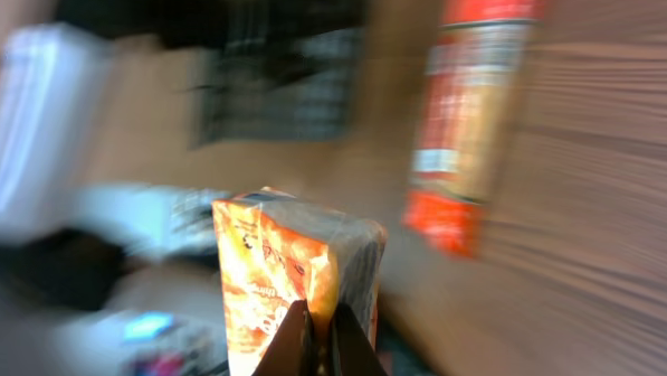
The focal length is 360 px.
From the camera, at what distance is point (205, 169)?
0.897 metres

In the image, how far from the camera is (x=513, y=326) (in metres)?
0.348

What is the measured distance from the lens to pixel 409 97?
21.36 inches

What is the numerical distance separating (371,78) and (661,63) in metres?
0.441

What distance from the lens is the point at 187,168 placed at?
2.890 ft

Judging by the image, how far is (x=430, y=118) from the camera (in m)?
0.493

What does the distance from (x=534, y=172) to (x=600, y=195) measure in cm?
6.2

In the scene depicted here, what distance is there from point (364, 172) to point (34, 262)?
47.3 cm

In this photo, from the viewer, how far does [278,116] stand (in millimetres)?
594

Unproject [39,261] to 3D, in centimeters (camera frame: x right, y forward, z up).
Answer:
(-26.7, 32.1, -6.7)

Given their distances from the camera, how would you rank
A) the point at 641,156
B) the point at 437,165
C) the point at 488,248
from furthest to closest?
1. the point at 437,165
2. the point at 488,248
3. the point at 641,156

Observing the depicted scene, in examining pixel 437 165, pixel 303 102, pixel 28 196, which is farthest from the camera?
pixel 303 102

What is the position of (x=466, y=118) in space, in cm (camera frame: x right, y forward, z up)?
(13.8, 37.9, 7.3)

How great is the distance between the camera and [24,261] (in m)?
0.316

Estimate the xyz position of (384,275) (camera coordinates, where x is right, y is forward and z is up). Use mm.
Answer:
(79, 558, -134)

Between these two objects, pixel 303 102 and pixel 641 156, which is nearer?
pixel 641 156

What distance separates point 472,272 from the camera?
0.402m

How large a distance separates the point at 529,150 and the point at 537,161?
0.015m

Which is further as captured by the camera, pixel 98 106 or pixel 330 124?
pixel 330 124

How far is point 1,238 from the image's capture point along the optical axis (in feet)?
1.012

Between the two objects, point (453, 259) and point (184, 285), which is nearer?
point (184, 285)

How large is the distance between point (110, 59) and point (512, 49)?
0.370 m

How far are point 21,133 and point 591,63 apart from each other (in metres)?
0.490
